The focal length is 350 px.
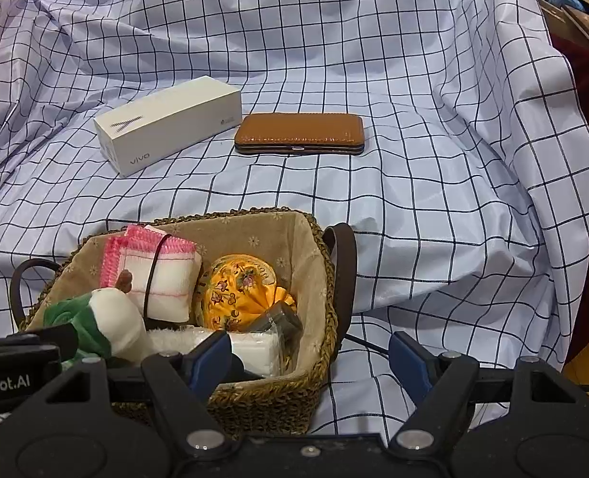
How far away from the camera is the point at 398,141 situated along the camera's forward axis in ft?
1.339

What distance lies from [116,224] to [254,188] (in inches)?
5.74

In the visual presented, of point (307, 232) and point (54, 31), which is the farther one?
point (54, 31)

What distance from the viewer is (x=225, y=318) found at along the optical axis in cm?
28.1

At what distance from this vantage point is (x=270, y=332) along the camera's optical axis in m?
0.244

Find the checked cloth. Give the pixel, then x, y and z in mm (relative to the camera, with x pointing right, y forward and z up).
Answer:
(447, 175), at (165, 359, 70)

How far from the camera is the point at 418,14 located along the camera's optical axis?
48.6 centimetres

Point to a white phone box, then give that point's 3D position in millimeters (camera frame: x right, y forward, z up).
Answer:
(169, 124), at (-150, 394, 137)

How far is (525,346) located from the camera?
0.317 meters

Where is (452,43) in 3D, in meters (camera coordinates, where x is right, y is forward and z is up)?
(0.251, 0.476, 0.321)

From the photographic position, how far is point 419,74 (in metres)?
0.521

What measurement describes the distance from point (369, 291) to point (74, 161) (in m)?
0.425

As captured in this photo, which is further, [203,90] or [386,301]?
[203,90]

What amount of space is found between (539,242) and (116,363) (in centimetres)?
37.4

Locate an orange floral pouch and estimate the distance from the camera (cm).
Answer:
[241, 288], 29.1 cm

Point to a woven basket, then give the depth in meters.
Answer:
(322, 270), 0.244 meters

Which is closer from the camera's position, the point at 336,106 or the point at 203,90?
the point at 203,90

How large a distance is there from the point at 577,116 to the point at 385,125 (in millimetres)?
251

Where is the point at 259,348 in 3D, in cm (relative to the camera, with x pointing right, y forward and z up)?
(-2.4, 23.2, -7.3)

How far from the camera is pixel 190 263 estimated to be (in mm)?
283

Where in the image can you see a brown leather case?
(301, 133)

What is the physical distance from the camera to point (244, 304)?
0.285m

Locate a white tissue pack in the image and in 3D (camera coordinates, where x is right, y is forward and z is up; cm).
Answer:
(256, 346), at (-2.6, 23.3, -7.2)
